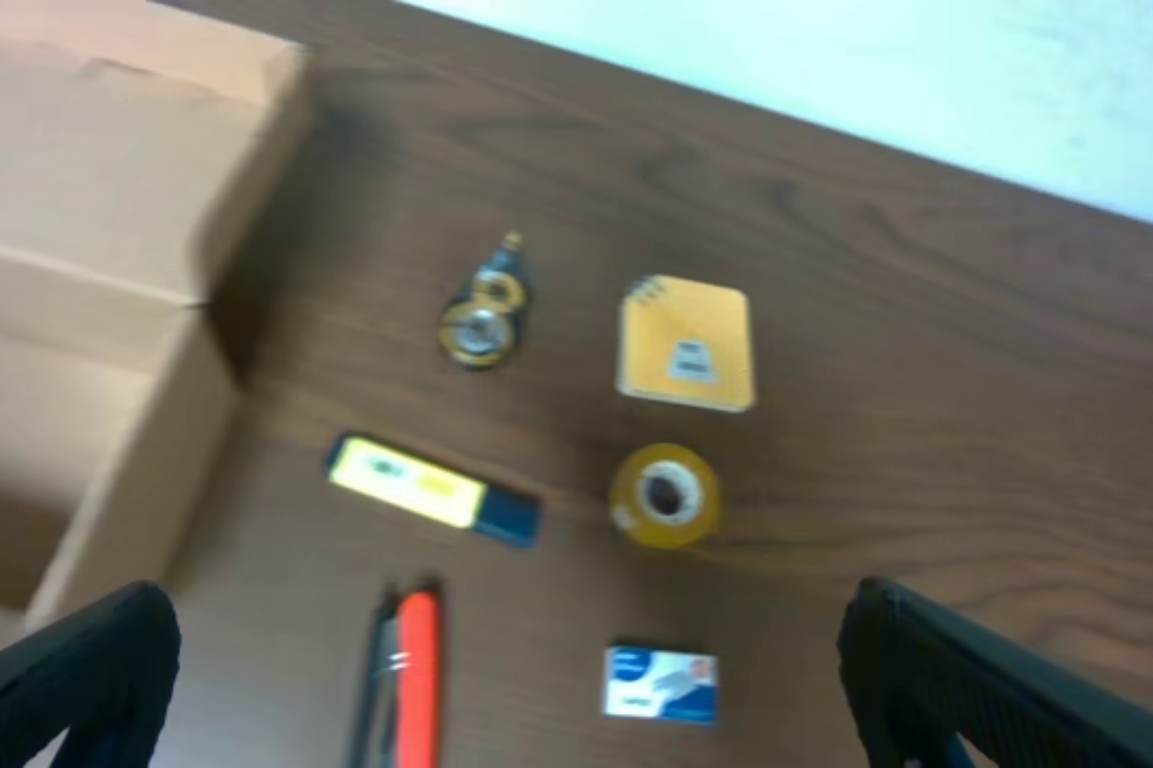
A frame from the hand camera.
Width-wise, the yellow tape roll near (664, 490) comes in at 58 millimeters.
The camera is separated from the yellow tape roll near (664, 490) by 378 millimeters.
